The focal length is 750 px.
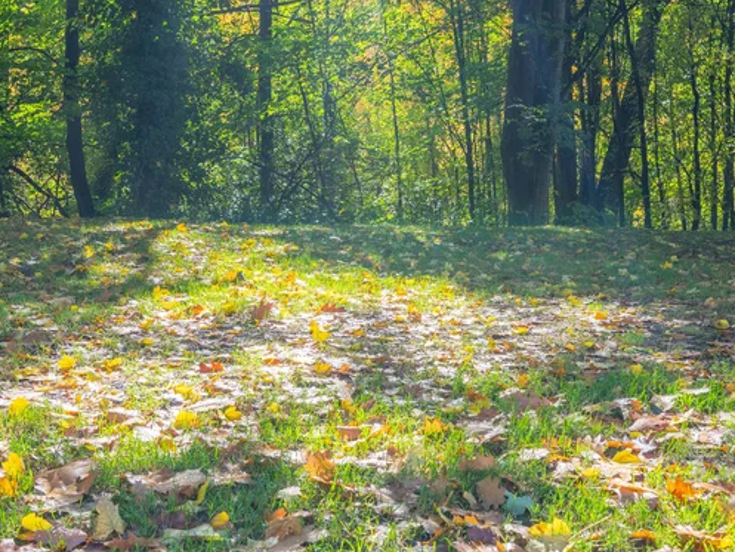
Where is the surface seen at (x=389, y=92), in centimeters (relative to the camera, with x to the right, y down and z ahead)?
(72, -593, 2413)

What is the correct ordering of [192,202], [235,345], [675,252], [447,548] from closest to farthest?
[447,548], [235,345], [675,252], [192,202]

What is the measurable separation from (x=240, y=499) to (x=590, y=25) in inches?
617

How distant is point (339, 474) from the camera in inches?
115

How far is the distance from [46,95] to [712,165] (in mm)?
20536

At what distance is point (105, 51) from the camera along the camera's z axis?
52.2 ft

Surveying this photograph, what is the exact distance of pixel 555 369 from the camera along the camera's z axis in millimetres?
4497

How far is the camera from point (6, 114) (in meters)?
19.9

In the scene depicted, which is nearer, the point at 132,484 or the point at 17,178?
the point at 132,484

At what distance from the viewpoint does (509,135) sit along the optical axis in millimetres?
14069

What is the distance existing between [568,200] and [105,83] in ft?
34.5

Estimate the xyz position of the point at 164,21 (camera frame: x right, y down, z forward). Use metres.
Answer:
(-4.23, -5.31, 15.67)

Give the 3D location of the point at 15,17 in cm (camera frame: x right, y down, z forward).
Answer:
(-879, -647, 1882)

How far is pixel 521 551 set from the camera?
2.34 m

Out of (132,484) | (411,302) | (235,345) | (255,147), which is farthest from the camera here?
(255,147)

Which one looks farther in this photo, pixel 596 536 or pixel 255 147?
pixel 255 147

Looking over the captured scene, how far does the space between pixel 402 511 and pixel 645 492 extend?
0.92 m

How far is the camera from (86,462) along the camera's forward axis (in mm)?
2971

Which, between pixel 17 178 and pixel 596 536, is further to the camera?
pixel 17 178

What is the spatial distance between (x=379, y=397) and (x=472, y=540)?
1636mm

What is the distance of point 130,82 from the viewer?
15449mm

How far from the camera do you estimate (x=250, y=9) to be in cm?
2106

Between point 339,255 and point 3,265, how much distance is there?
3830mm
